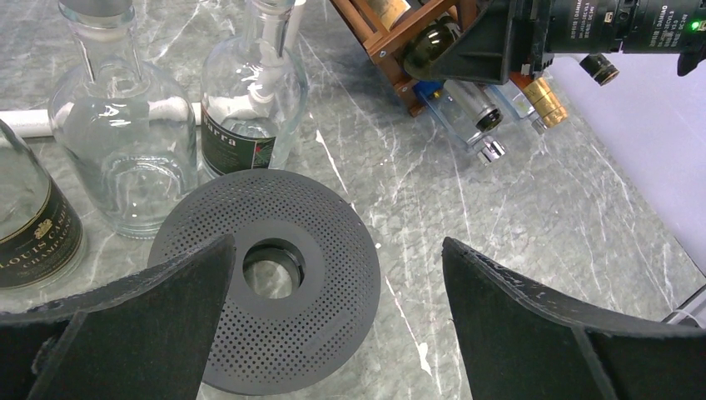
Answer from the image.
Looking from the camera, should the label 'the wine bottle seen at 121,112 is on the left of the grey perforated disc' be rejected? no
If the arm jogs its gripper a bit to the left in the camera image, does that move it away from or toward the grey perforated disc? toward
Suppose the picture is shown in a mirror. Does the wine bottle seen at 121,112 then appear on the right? yes
